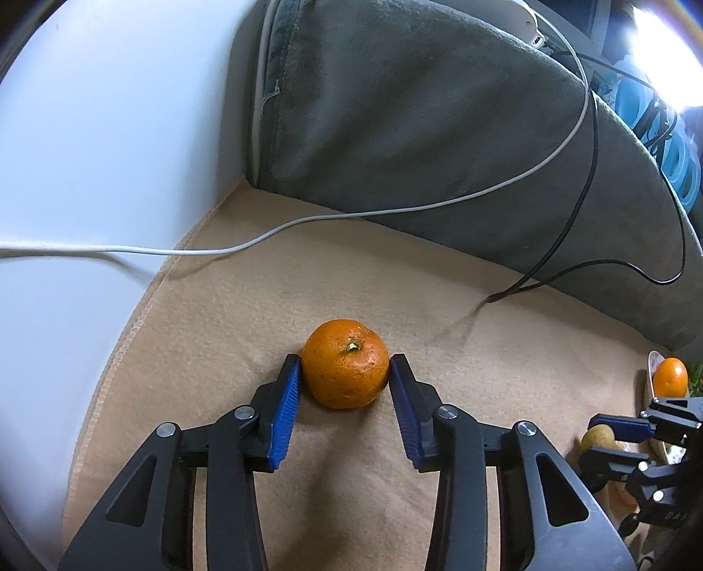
1. distance camera the spot at (x=415, y=363)
Around 14.1 centimeters.
2. Determine whether the spot at (x=168, y=418) is positioned farther from the camera than the spot at (x=190, y=305).
No.
3. How long would a straight line from the spot at (x=264, y=327) to the spot at (x=211, y=146) be?
Around 12.2 centimeters.
4. What's the camera depth reading for the spot at (x=264, y=327)?
Around 13.5 centimeters.
5. What's the spatial distance between the spot at (x=369, y=291) and the spot at (x=168, y=418)?
Around 13.3 centimeters.
6. Find the distance between the spot at (x=211, y=146) and the camera.
Around 14.2 centimeters.
